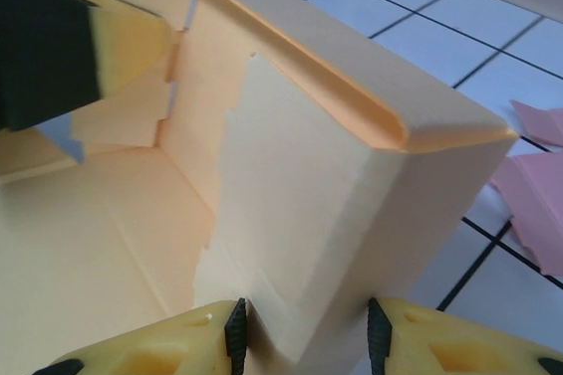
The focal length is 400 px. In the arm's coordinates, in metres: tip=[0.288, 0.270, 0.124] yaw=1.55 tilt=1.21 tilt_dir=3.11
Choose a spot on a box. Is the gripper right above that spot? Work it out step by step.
Box: at (310, 191)
Spot straight below the gripper: (308, 320)
Offset right in the image ≈ 0.000 m
Offset up in the image ≈ 0.012 m
Image right, in the arm's axes = (cos(yaw), sin(yaw)) = (cos(1.55), sin(1.55)) = (0.021, 1.000)
Image up, in the arm's axes = (-sin(yaw), cos(yaw)) = (-1.000, 0.021)
Move = offset right × image right + offset up × image up = 0.000 × (0.021, 1.000) + 0.012 × (-1.000, 0.021) = (-0.012, 0.000) m
Target = tip + move = (0.288, 0.270) + (-0.012, 0.000) = (0.276, 0.270) m
Length of the move = √((-0.012)² + 0.000²) = 0.012 m
Lined up (within 0.02 m)? 0.012 < 0.02, so yes
